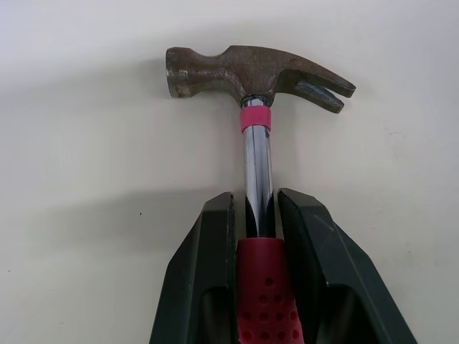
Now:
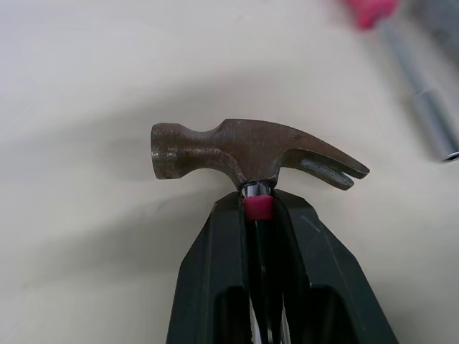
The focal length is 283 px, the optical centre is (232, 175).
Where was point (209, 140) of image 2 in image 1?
moved
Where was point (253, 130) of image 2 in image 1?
moved
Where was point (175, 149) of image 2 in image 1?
moved
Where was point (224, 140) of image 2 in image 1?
moved
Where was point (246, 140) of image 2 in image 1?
moved
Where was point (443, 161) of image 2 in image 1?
out of view
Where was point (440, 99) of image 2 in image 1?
out of view
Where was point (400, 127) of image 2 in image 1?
out of view
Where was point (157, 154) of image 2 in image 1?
moved
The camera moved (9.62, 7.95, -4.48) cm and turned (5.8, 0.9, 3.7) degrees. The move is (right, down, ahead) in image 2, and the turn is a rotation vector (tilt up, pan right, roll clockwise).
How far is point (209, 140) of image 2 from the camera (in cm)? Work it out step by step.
Same point in image 1: it moved, so can't triangulate
Estimated depth ≈ 9.6 cm
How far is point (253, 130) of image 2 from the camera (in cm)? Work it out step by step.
Same point in image 1: it moved, so can't triangulate
Estimated depth ≈ 9.8 cm
